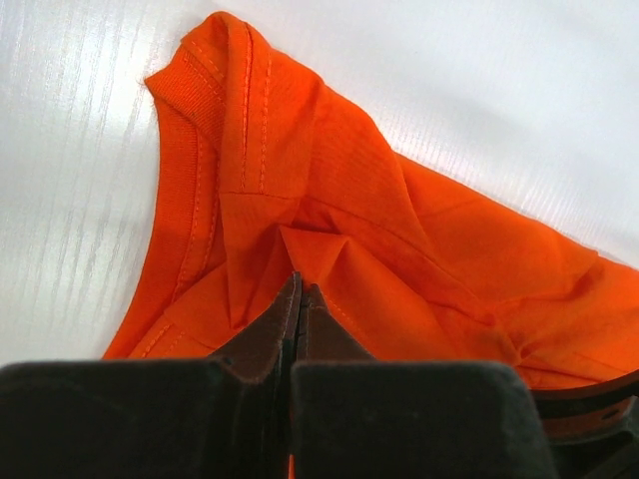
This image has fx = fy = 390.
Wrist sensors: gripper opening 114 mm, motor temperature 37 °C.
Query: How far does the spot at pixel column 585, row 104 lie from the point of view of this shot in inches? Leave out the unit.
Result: 9.2
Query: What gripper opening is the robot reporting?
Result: The reported gripper opening is 114 mm.
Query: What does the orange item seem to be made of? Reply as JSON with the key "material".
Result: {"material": "fabric"}
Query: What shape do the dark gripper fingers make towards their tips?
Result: The dark fingers taper to a narrow point at their tips.
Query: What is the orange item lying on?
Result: The orange item is lying on a white, slightly shiny surface.
